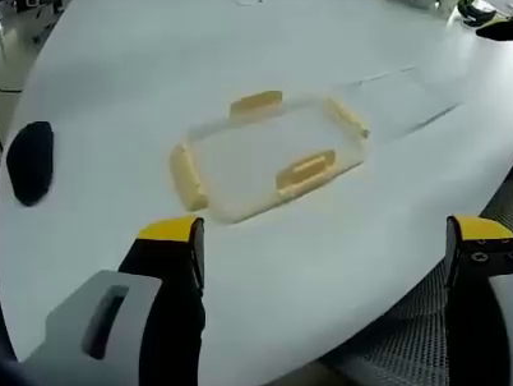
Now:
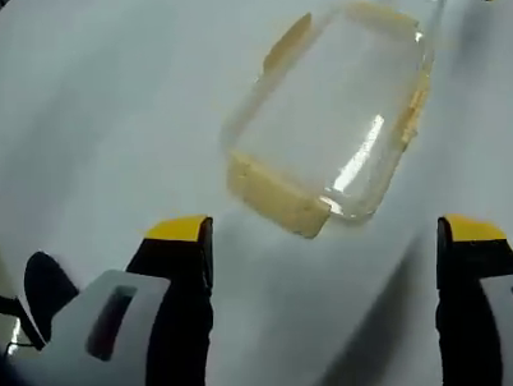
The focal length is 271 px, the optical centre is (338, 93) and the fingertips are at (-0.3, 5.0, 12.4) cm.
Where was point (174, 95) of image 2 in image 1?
[178, 99]
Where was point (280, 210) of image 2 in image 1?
[184, 188]
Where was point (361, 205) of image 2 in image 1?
[229, 213]
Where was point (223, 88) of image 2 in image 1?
[206, 111]
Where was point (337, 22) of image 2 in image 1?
[311, 109]
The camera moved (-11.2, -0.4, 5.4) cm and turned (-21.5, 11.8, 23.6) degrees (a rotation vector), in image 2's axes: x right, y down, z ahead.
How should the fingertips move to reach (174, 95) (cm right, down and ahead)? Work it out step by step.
In image 1: (178, 99)
Lens distortion: too large to triangulate
Estimated depth: about 18.4 cm
Right of the camera: about -12.8 cm
Down from the camera: about 0.1 cm
From the fingertips = (right, down, depth) - fingertips = (-12.8, 0.1, 18.4) - (-0.3, 5.0, 12.4) = (-12.5, -4.9, 6.0) cm
Would closing now pinch that exact spot? no
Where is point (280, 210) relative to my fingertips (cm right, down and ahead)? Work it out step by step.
In image 1: (184, 188)
Lens distortion: too large to triangulate
Estimated depth: about 14.4 cm
Right of the camera: about -3.4 cm
Down from the camera: about 6.7 cm
From the fingertips = (right, down, depth) - fingertips = (-3.4, 6.7, 14.4) - (-0.3, 5.0, 12.4) = (-3.1, 1.7, 2.0) cm
Would closing now pinch that exact spot? no
